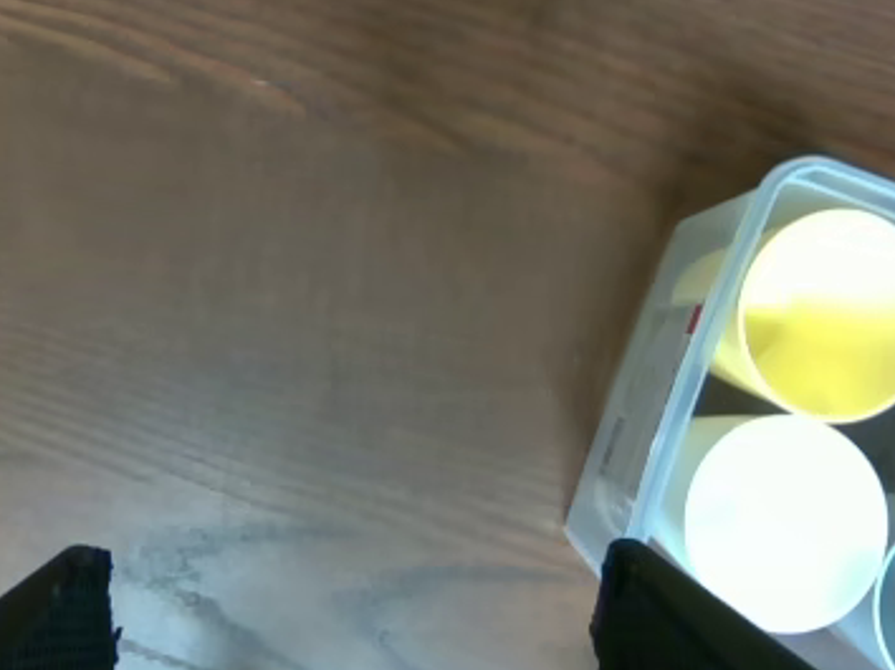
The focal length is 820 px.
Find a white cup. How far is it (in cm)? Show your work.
Location: (772, 532)
Opposite edges: (668, 484), (882, 555)
Apparent size = sqrt((882 - 668)^2 + (555 - 484)^2) = 225 px
Actual size ≈ 8.0 cm
Distance from the camera = focal length * actual size / apparent size = 820 * 8.0 / 225 = 29.2 cm
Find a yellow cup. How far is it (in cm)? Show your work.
Location: (828, 342)
Opposite edges: (795, 410), (884, 217)
Apparent size = sqrt((884 - 795)^2 + (410 - 217)^2) = 213 px
Actual size ≈ 7.7 cm
Distance from the camera = focal length * actual size / apparent size = 820 * 7.7 / 213 = 29.6 cm
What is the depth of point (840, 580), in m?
0.295
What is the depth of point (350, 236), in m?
0.381
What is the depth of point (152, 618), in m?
0.374
